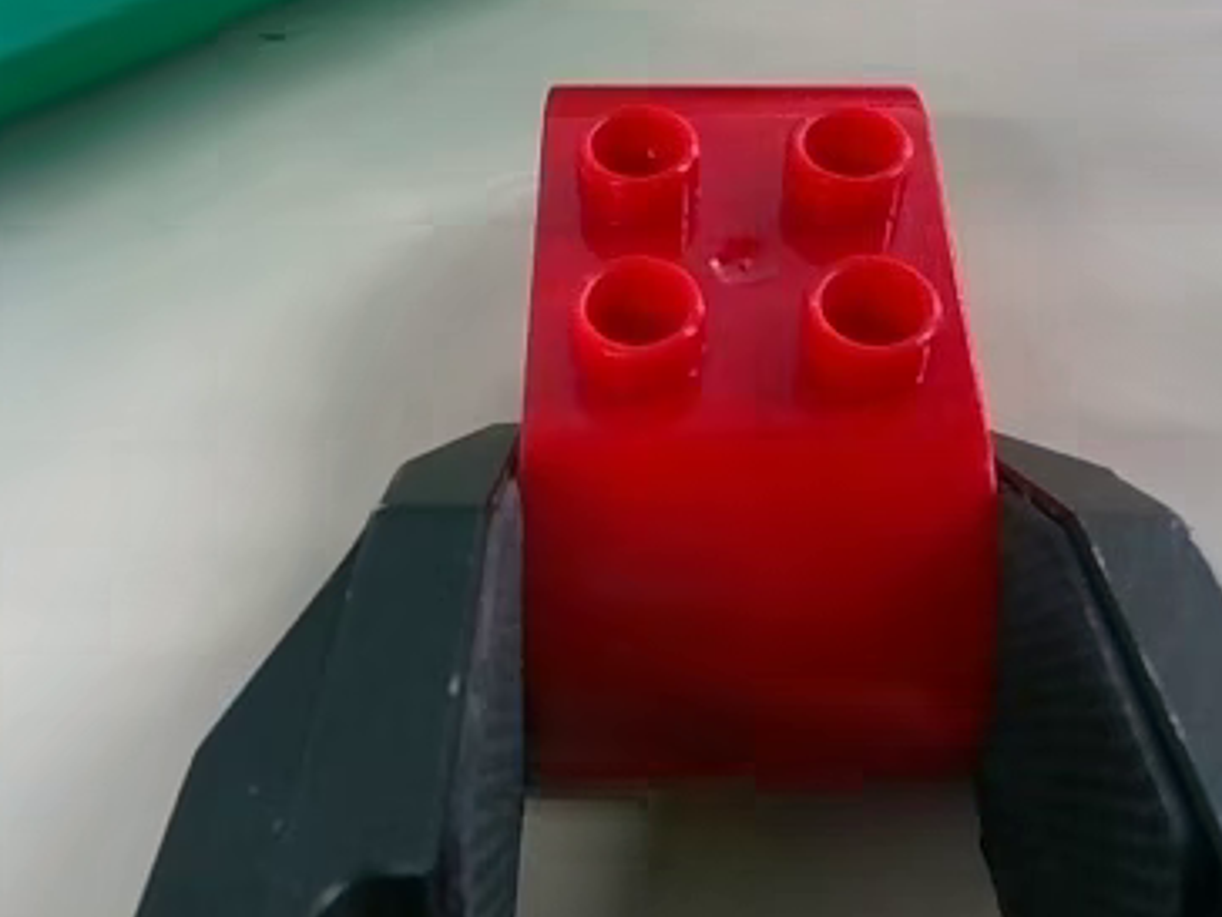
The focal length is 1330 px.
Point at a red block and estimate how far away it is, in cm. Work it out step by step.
Position in the image: (757, 445)
Edges: (522, 436), (985, 436)
Span in pixels = 985 - 522 = 463 px
Actual span ≈ 3.1 cm
Depth = focal length × actual span / span in pixels = 1330 × 3.1 / 463 = 8.9 cm
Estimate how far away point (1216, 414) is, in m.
0.11
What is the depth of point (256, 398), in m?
0.12
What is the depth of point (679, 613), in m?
0.09
